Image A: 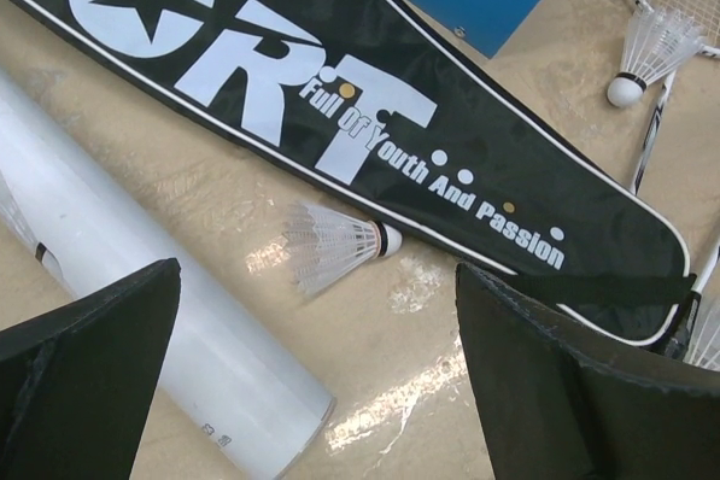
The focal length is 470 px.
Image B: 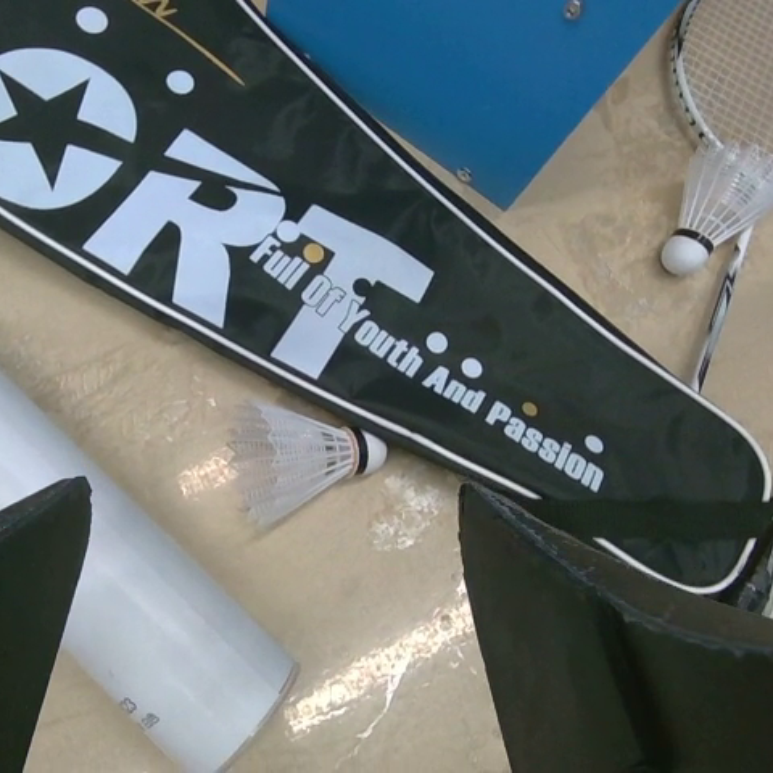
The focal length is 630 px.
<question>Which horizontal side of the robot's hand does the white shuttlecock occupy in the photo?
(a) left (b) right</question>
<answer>b</answer>
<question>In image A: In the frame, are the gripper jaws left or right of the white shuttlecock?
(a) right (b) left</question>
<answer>b</answer>
